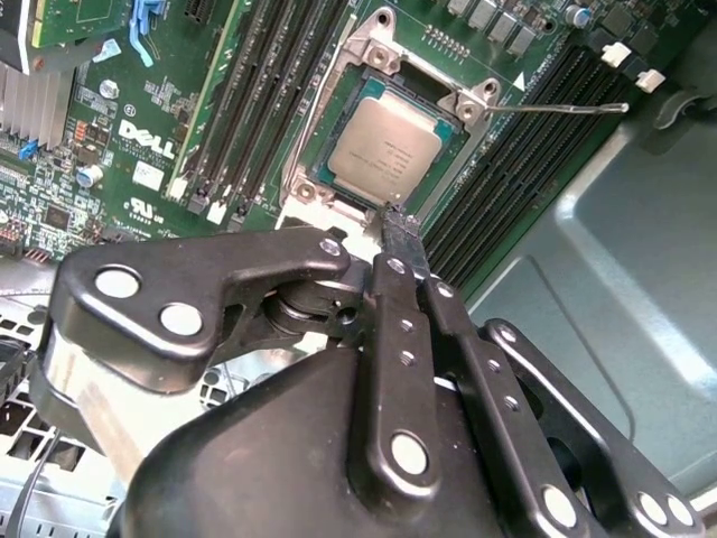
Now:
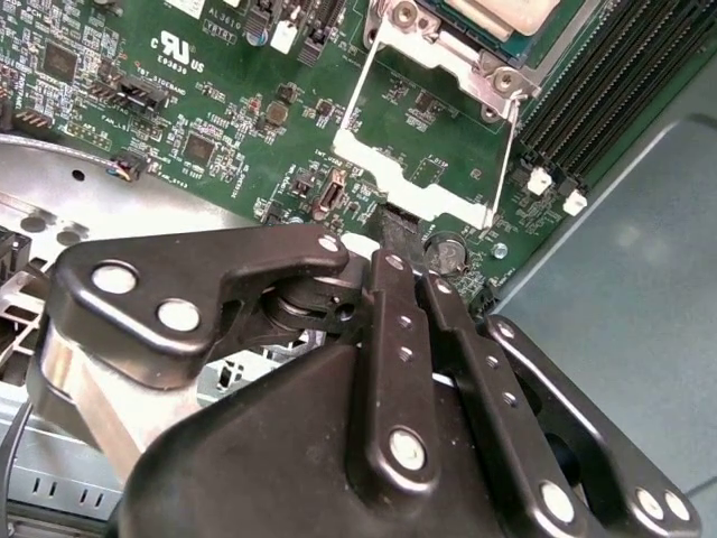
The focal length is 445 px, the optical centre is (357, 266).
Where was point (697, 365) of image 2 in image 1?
hidden
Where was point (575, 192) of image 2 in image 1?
hidden
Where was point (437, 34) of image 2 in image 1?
[332, 202]
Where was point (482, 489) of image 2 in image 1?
on the gripper
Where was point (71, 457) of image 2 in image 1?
[65, 510]
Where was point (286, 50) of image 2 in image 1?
[218, 222]
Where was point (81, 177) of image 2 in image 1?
hidden
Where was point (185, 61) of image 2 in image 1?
[149, 216]
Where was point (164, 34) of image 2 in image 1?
[133, 199]
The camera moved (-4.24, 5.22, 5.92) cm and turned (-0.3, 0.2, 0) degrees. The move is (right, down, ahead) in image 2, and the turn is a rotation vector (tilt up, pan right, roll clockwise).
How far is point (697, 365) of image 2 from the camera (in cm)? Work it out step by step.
Same point in image 1: hidden, so can't triangulate
Depth ≈ 13.4 cm
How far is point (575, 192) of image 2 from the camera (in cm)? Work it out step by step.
Same point in image 1: hidden, so can't triangulate
Depth ≈ 18.7 cm
